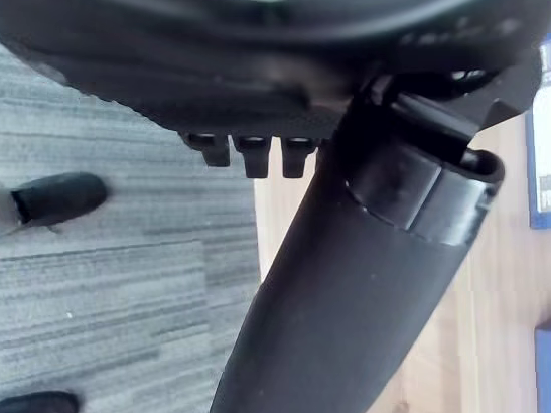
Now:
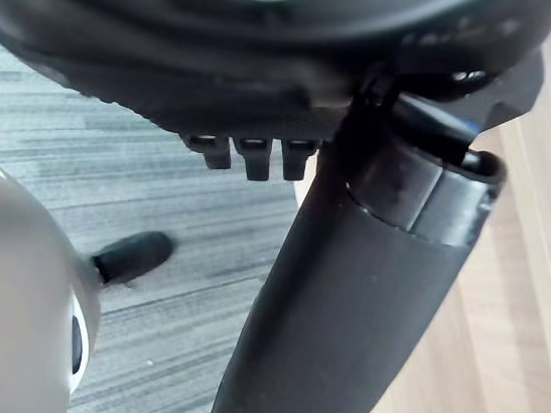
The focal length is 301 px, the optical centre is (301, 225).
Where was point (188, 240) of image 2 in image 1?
[127, 190]
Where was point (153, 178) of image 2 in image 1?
[92, 116]
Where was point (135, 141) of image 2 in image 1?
hidden
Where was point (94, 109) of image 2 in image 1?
hidden
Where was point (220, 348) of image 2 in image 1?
[150, 308]
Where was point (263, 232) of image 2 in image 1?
[212, 194]
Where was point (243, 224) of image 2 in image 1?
[191, 182]
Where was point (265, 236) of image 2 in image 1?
[214, 199]
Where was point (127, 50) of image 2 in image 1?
on the gripper
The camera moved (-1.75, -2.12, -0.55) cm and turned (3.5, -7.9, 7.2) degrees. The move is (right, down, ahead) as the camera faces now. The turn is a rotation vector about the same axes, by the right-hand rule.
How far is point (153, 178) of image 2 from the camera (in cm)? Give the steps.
In image 1: (92, 116)
Lens distortion: small
Without the rotation = (92, 116) rotated by (-3.5, 7.9, -7.2) degrees = (142, 166)
Disparity in y = 166 − 178 = -12 px
Pixels from centre = 166 − 225 = -59 px
Depth = (focal length × move down − pixels from centre × move ahead) / disparity = (301 × (-2.12) − (-59) × (-0.55)) / (-12) = (-638.12 − 32.45) / (-12) = -670.57 / (-12) = 55.9 cm
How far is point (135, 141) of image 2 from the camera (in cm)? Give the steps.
In image 1: hidden, so can't triangulate
Estimated depth ≈ 55.8 cm
